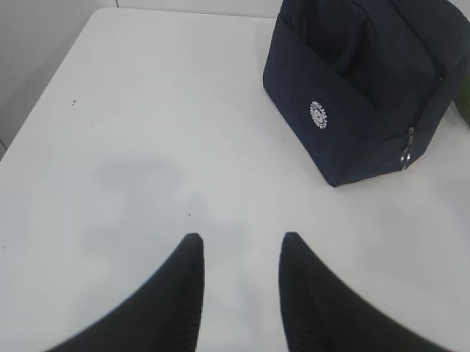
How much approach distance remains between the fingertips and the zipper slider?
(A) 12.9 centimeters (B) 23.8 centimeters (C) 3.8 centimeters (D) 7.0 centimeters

(B)

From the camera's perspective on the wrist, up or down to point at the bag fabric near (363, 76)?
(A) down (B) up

(B)

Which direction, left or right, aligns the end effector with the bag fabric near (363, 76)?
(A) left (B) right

(B)

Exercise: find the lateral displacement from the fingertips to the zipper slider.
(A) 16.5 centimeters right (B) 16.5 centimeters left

(A)

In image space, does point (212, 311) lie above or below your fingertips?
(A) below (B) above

(A)

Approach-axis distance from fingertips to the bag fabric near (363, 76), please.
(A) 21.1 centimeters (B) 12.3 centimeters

(A)

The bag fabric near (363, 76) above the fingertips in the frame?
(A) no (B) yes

(B)

